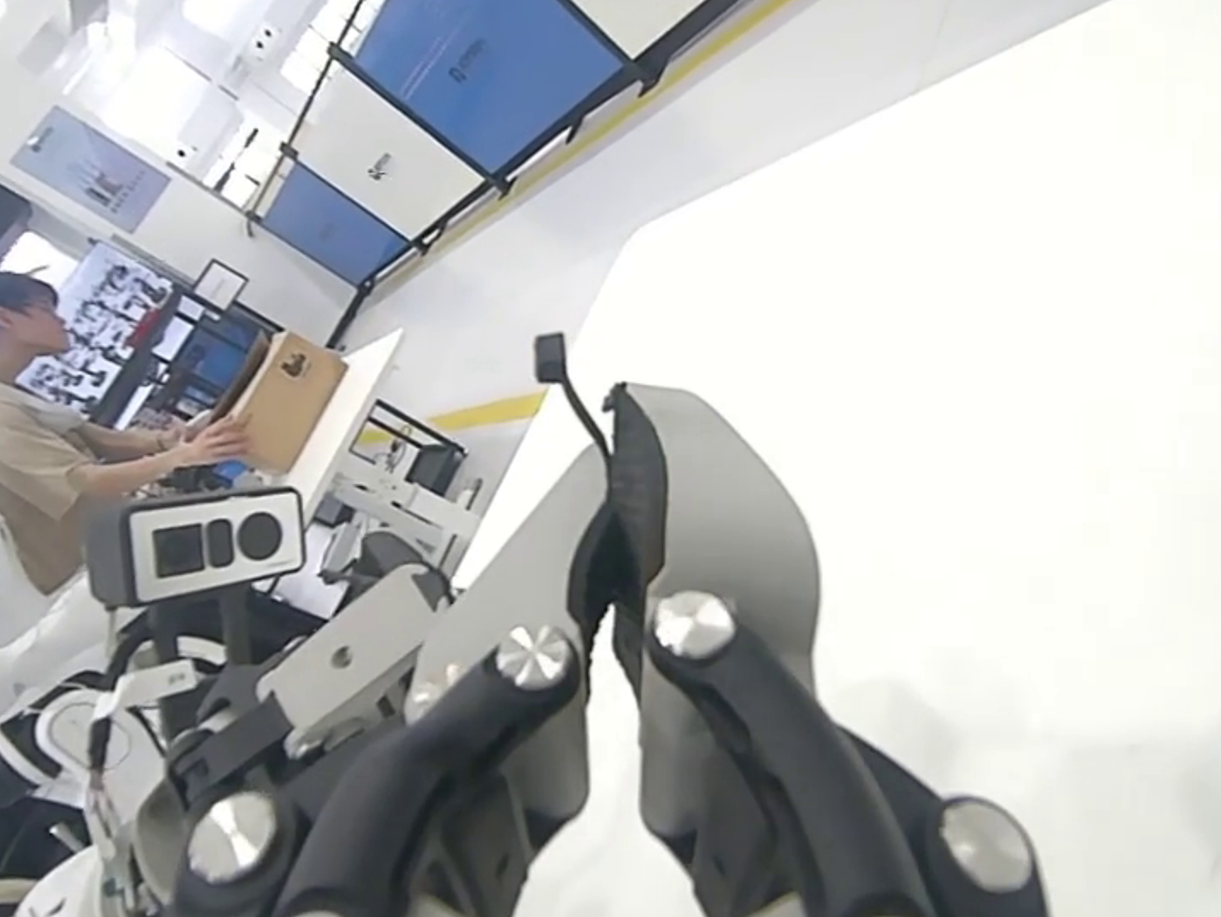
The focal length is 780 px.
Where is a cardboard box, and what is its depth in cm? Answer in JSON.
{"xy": [294, 378], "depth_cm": 164.6}
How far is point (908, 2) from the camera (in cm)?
180.9
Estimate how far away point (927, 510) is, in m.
0.331
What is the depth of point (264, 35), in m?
4.607
